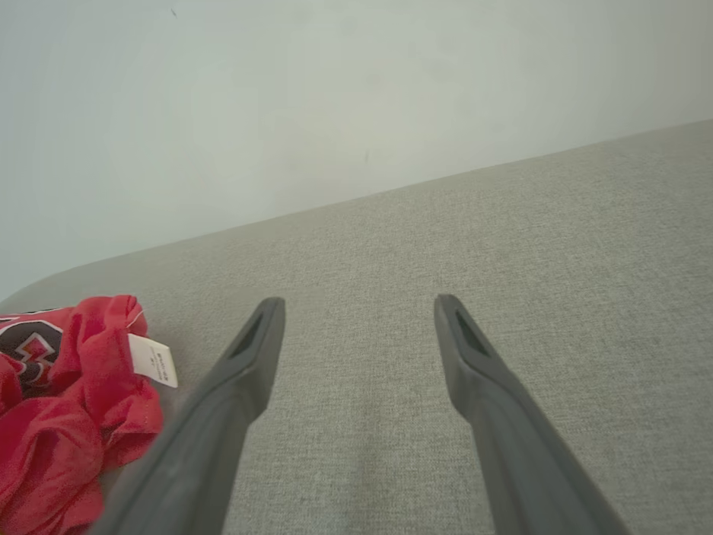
I need to know which of the surface at (698, 110) and the surface at (3, 141) is farther from the camera.
A: the surface at (3, 141) B: the surface at (698, 110)
A
Does the surface at (49, 425) fall at a range of less than 400 millimeters from the camera?
A: No B: Yes
B
Which of the surface at (701, 276) and the surface at (624, 84) is at the front, depth-wise?
A: the surface at (701, 276) B: the surface at (624, 84)
A
camera to the surface at (267, 348) distance pls
A: 137 millimeters B: 92 millimeters
B
Check whether the distance from the camera to the surface at (292, 239) exceeds 900 millimeters.
A: Yes B: No
B
Estimate the distance that separates the surface at (267, 348) and the surface at (49, 425).
A: 163 millimeters B: 279 millimeters
A
